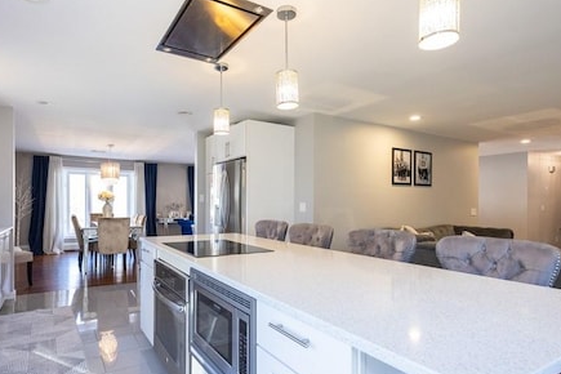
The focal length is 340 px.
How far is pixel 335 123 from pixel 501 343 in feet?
13.5

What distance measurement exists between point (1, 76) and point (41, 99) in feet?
2.40

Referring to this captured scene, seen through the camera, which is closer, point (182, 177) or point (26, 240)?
point (26, 240)

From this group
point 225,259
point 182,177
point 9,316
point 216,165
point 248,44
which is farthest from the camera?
point 182,177

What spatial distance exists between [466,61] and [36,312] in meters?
4.75

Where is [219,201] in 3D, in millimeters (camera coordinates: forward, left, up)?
(4692, 870, -216)

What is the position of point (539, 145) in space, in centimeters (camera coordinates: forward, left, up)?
(738, -514, 81)

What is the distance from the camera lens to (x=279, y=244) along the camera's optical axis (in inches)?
101

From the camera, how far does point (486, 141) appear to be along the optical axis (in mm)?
6775

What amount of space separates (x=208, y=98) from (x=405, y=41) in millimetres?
2100

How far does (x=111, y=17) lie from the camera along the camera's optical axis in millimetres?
2099

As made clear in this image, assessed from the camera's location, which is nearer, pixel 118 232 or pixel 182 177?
pixel 118 232

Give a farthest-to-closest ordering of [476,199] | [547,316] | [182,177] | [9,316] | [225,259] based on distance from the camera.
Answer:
[182,177] → [476,199] → [9,316] → [225,259] → [547,316]

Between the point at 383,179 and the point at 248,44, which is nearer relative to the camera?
the point at 248,44

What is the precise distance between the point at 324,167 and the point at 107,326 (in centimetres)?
314

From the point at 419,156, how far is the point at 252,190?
310cm

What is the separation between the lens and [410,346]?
29.9 inches

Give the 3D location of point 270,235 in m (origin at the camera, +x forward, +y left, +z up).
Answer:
(3.26, 0.12, -0.47)

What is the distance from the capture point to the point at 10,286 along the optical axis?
3.72m

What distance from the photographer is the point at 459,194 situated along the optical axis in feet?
21.4

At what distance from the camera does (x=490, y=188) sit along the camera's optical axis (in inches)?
351

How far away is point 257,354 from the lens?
1.20 meters

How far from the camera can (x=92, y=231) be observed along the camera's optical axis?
5548 millimetres
